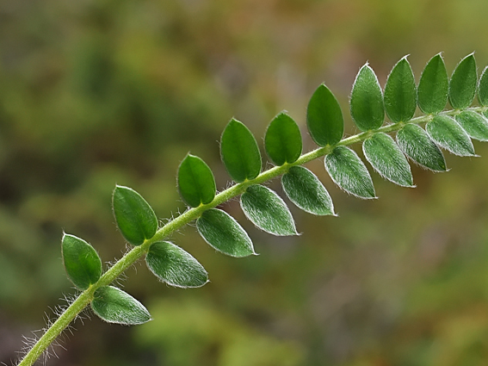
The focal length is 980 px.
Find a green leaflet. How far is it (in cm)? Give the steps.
Location: (367, 100)
Edge pixels: (364, 65), (368, 129)
Span in the image = √((368 - 364)² + (129 - 65)²) = 64 px
True span ≈ 1.2 cm
Depth = focal length × true span / span in the image = 980 × 1.2 / 64 = 18.4 cm
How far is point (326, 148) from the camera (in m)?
0.179
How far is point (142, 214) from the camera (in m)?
0.173
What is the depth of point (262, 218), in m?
0.173
